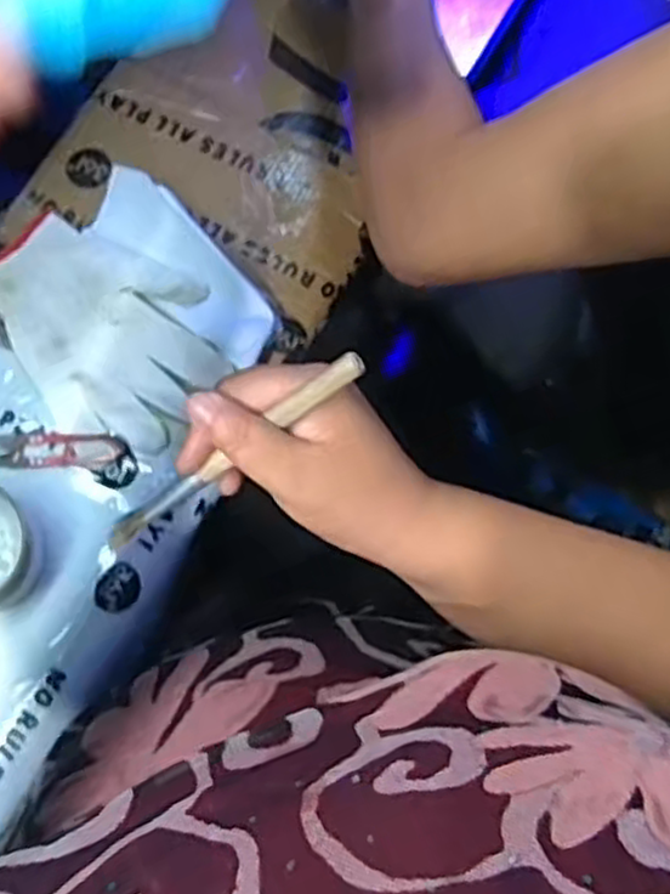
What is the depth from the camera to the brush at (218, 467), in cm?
39.2
